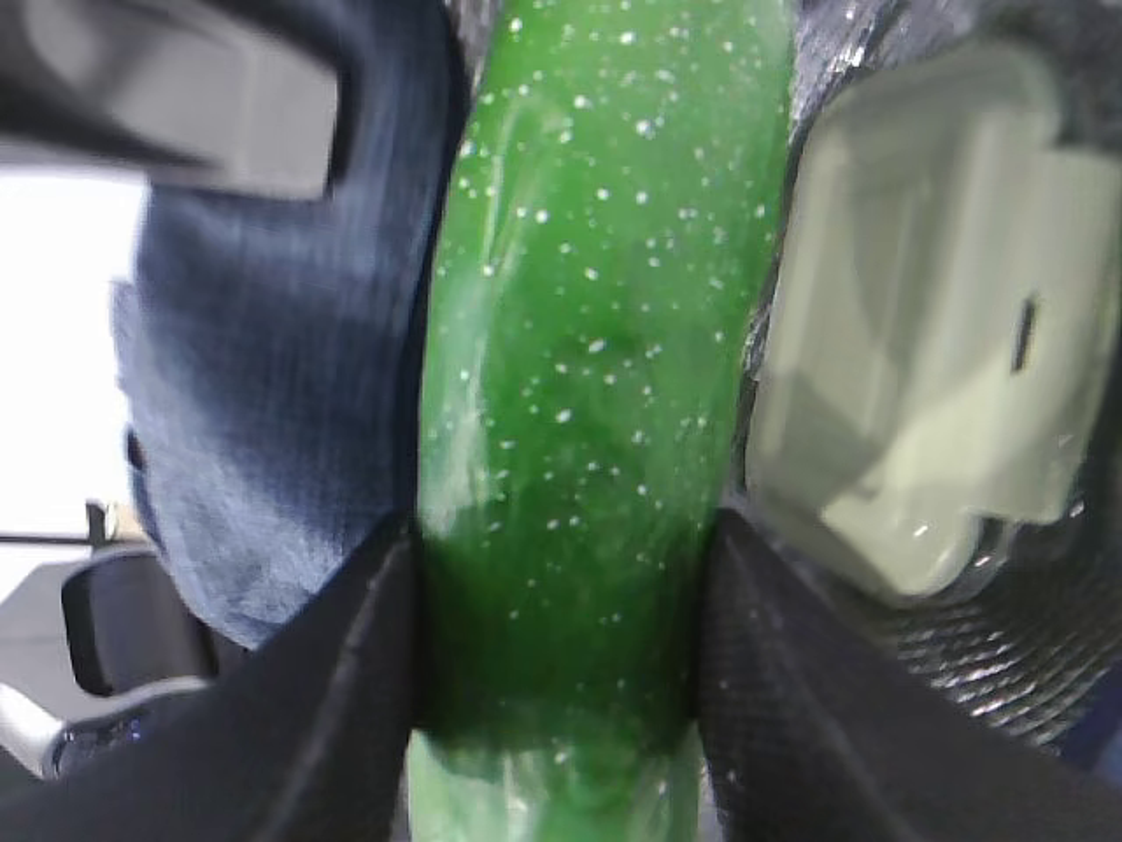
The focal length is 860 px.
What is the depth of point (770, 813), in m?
0.080
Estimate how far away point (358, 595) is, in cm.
9.2
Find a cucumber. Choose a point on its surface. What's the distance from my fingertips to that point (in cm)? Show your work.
Where the fingertips would meet: pixel (556, 569), depth: about 12.1 cm
Cucumber: pixel (605, 253), depth: about 9.3 cm
Forward = object depth - fingertip depth = 9.3 - 12.1 = -2.8 cm
Right of the fingertips: about 0.6 cm
Down from the fingertips: about -4.0 cm
Total distance = sqrt(forward^2 + right^2 + down^2) = sqrt((-2.8)^2 + 0.6^2 + (-4.0)^2) = 4.9 cm
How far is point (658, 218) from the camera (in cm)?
9.3
